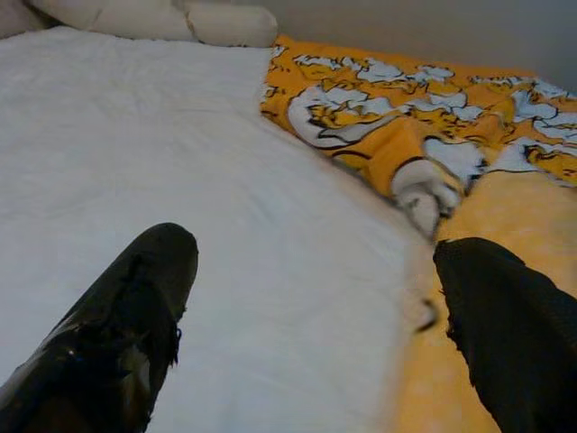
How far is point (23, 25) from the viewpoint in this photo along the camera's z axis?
1.01 m

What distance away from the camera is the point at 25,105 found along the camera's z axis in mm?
619

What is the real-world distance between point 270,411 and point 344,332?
8.9 cm

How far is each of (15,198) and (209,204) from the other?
21.5cm

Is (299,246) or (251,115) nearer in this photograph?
(299,246)

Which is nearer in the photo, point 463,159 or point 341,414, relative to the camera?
point 341,414

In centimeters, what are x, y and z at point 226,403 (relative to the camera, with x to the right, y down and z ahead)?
(-4.4, 13.4, 25.7)

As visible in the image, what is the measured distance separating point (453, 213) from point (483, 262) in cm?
32.3

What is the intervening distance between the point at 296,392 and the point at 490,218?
0.24m

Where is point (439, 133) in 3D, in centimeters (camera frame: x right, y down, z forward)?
(20.7, -11.0, 49.9)

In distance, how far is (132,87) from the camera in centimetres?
73.3

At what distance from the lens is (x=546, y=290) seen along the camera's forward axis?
2.76 inches

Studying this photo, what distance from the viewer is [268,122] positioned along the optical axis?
0.65 meters

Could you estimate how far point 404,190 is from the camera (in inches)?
16.94

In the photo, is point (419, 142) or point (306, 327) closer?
point (306, 327)

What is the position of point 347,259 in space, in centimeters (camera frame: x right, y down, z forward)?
(6.1, 4.7, 38.0)

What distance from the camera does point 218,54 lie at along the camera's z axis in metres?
0.98

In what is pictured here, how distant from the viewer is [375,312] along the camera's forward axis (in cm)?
32.7

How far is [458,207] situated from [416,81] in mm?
640

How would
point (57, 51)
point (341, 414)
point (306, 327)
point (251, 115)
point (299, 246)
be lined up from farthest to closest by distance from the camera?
point (57, 51) > point (251, 115) > point (299, 246) > point (306, 327) > point (341, 414)

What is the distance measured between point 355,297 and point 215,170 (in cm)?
26.7

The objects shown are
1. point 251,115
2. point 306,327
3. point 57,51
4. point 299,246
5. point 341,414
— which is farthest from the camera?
point 57,51

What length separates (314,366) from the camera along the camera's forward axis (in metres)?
0.28
